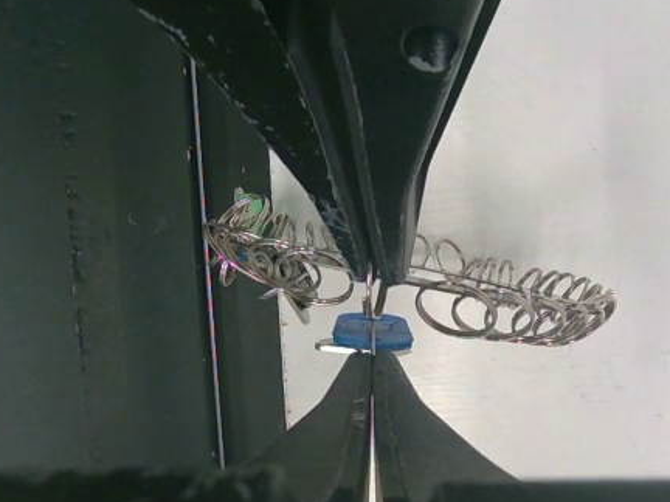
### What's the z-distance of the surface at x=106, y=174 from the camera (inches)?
Somewhere near 12.0 in.

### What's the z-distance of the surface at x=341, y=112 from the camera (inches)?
Somewhere near 4.1 in.

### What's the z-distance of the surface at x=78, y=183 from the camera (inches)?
Somewhere near 12.0 in.

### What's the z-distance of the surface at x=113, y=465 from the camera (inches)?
Somewhere near 12.0 in.

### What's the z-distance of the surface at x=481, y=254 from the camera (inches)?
Somewhere near 11.8 in.

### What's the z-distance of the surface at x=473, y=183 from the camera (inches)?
Somewhere near 11.8 in.

